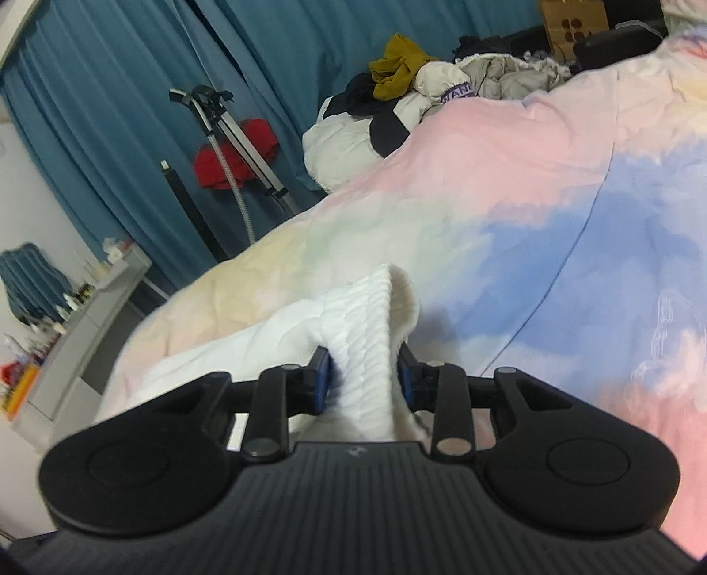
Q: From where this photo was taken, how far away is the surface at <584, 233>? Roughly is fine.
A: Depth: 9 inches.
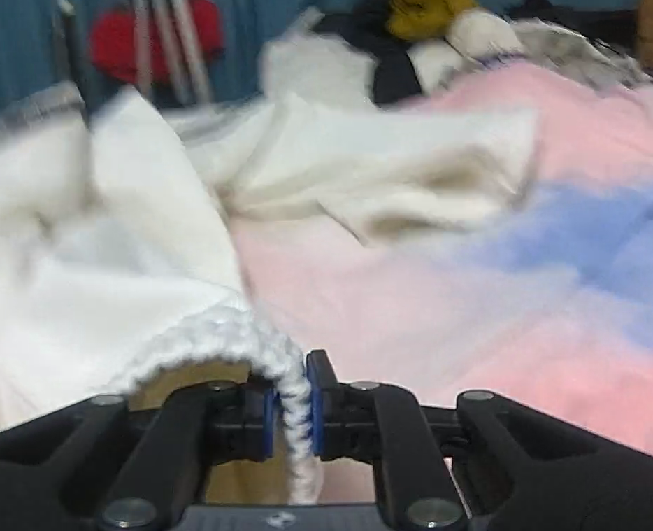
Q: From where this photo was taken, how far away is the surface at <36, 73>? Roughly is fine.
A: Depth: 61 inches.
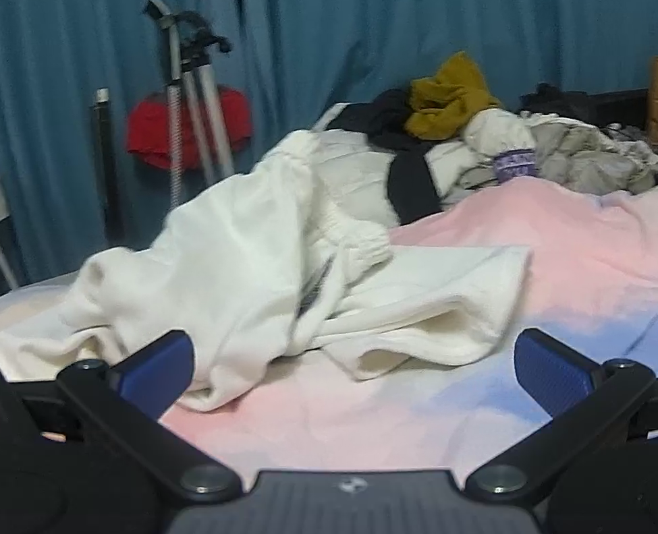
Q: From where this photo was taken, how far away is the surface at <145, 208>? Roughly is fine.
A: Depth: 67 inches.
